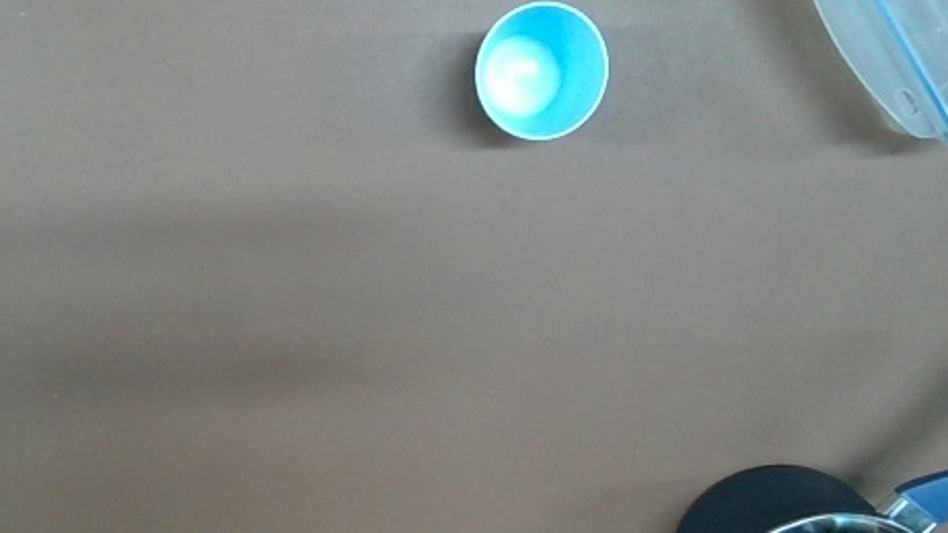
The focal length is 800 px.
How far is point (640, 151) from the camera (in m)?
0.55
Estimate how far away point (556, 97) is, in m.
0.53
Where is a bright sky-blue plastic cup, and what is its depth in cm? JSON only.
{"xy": [541, 62], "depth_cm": 52.3}
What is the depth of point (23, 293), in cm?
59.1
